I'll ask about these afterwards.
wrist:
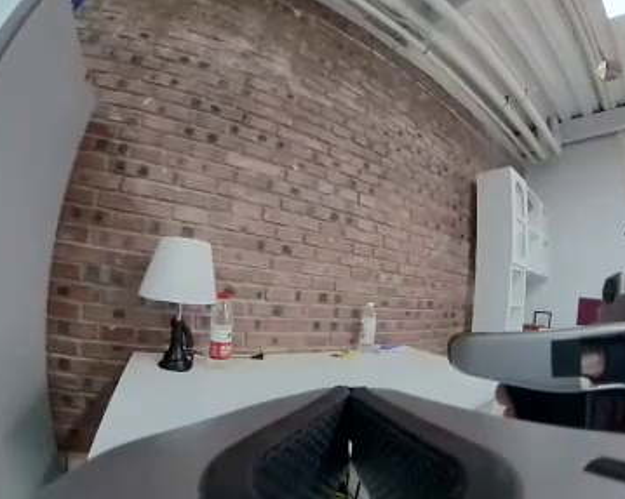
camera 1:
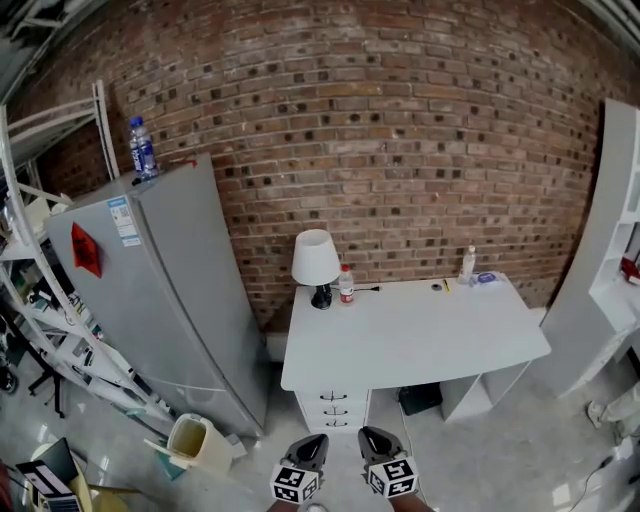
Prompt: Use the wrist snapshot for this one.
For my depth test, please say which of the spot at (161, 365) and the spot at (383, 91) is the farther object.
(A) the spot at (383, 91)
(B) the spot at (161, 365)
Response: (A)

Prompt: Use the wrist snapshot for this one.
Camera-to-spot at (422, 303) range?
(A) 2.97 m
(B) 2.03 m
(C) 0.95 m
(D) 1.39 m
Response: (D)

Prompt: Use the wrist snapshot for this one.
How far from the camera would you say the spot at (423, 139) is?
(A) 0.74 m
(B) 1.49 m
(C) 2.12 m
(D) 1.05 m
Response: (B)

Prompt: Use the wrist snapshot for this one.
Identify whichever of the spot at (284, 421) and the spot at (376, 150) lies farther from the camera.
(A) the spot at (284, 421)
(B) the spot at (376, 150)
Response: (B)

